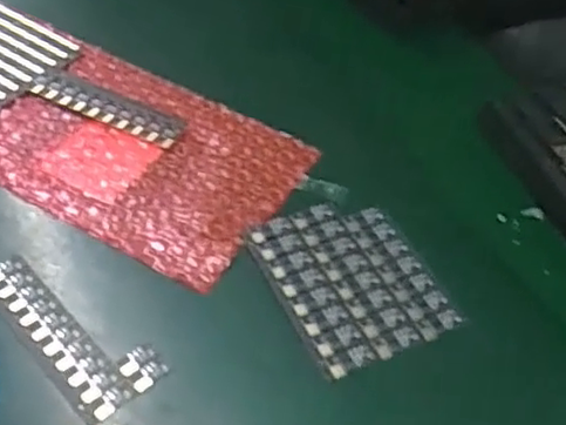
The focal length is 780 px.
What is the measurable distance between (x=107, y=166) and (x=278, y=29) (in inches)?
12.58

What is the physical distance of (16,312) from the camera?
1.172 feet

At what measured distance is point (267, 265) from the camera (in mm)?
382

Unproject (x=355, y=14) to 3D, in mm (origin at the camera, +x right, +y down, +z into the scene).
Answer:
(59, -161, 629)

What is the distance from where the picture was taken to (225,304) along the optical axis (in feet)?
1.223

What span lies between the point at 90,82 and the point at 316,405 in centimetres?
23.0

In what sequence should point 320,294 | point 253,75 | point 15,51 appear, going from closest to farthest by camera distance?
1. point 320,294
2. point 15,51
3. point 253,75

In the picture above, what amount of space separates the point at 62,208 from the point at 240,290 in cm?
10.6

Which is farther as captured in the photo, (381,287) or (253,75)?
(253,75)

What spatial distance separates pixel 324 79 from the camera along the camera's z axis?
719mm

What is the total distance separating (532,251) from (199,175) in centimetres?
18.3

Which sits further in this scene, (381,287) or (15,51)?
(15,51)

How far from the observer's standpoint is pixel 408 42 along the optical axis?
64.8 cm

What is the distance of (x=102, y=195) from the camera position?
1.336ft

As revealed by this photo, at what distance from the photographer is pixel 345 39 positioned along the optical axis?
661 mm

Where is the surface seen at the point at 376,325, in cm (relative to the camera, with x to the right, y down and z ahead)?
(4.4, 5.3, 36.7)

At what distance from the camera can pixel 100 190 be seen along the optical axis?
0.409m

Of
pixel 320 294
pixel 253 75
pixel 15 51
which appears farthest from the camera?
pixel 253 75

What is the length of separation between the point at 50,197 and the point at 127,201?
4.1cm

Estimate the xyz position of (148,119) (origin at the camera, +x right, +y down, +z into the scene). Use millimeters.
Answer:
(-77, -54, 446)

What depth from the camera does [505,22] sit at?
0.614m

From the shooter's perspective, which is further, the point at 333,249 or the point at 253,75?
the point at 253,75

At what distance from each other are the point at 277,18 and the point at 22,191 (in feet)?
1.125
